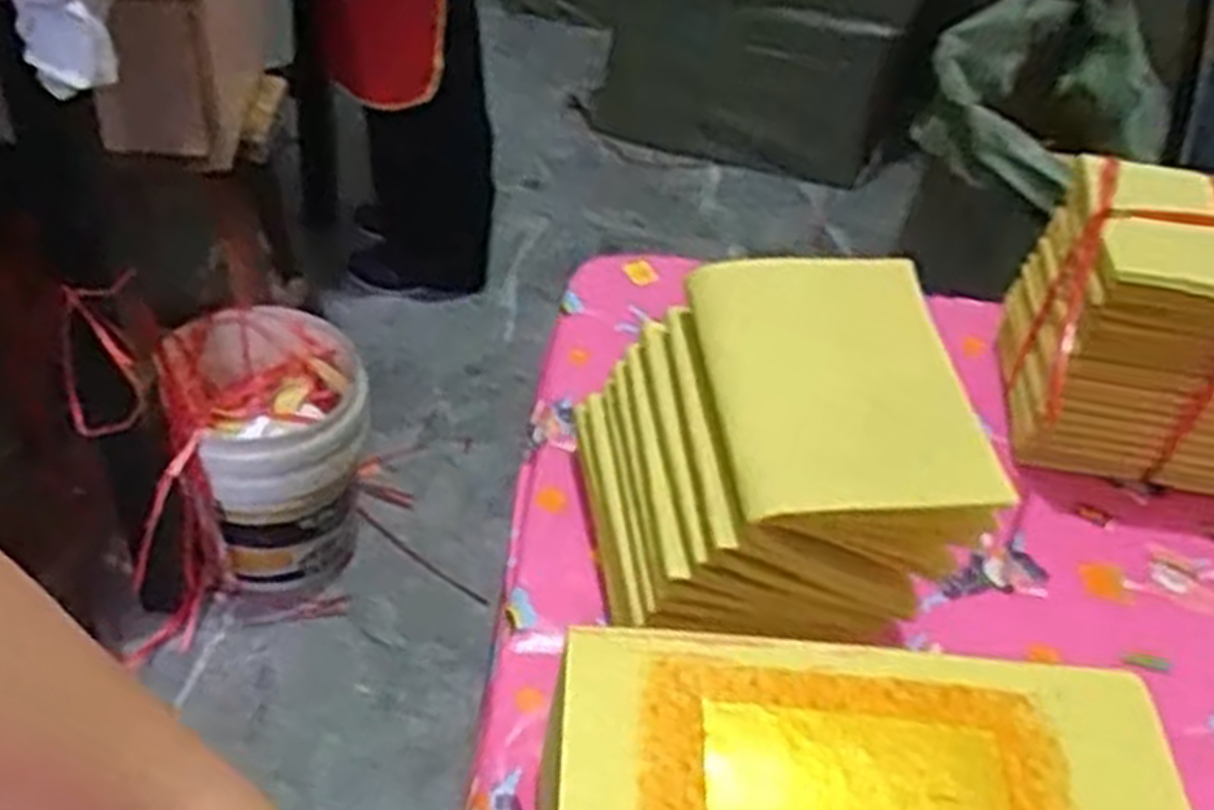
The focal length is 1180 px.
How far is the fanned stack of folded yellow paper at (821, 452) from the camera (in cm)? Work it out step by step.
Edges: (578, 478), (1010, 478)
Real size: about 20.2 cm
Apparent size = 1010 - 578 = 432 px
Distance = focal length * real size / apparent size = 1180 * 20.2 / 432 = 55.2 cm
